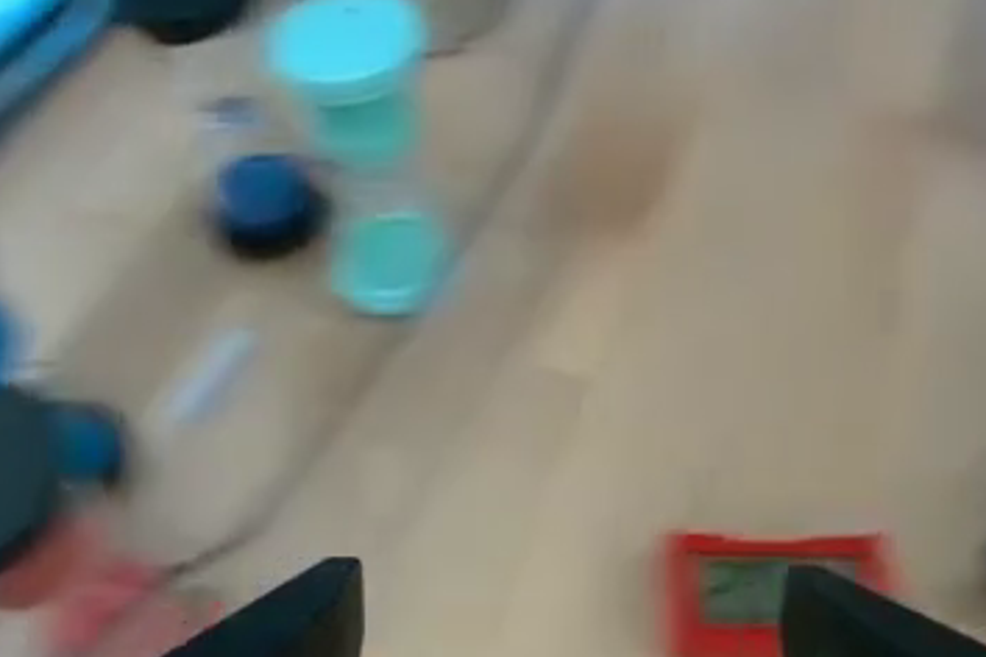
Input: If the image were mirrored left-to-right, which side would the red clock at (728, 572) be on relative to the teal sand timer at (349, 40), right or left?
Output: left
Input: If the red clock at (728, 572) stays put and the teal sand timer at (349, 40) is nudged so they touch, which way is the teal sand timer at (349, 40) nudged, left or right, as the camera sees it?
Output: right
